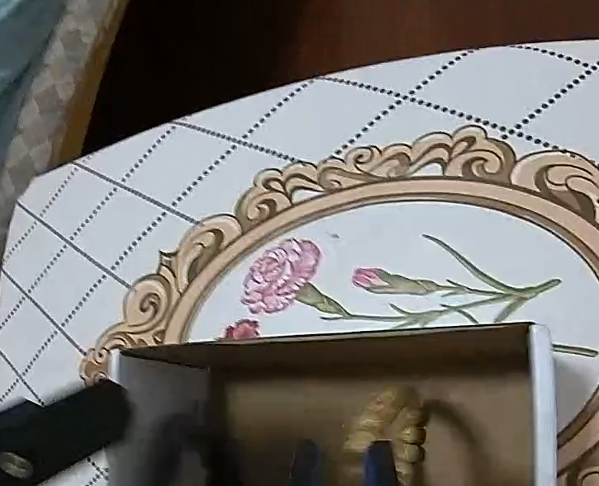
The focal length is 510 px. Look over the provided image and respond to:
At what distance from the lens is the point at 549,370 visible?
13.6 cm

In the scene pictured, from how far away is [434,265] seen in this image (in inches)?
9.31

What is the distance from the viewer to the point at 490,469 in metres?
0.19

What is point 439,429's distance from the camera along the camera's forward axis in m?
0.21

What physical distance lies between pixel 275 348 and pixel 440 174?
0.404ft

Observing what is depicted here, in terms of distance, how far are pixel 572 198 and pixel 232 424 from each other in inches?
8.10

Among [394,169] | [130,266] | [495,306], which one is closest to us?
[495,306]

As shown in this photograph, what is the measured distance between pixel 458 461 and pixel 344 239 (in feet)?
0.41

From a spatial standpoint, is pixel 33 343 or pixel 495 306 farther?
pixel 33 343

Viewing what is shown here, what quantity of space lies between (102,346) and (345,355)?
19.3cm

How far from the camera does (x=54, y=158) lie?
52.1 cm

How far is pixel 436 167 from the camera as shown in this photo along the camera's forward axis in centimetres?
25.3

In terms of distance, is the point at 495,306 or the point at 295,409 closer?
the point at 495,306

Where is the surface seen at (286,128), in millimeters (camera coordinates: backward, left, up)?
(-306, 9, 70)

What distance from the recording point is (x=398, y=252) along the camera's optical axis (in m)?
0.25

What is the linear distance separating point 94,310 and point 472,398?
256mm

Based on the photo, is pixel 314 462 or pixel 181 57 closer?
pixel 314 462

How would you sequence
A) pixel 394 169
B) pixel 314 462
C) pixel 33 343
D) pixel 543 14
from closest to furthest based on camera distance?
pixel 314 462
pixel 394 169
pixel 33 343
pixel 543 14

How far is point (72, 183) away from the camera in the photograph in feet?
1.30

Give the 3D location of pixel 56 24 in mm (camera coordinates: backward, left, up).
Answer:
(-534, 296, 277)

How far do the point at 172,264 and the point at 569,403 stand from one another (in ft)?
0.78

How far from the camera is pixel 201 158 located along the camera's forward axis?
0.33 m

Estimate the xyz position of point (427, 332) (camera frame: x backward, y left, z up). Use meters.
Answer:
(-0.159, -0.041, -0.029)
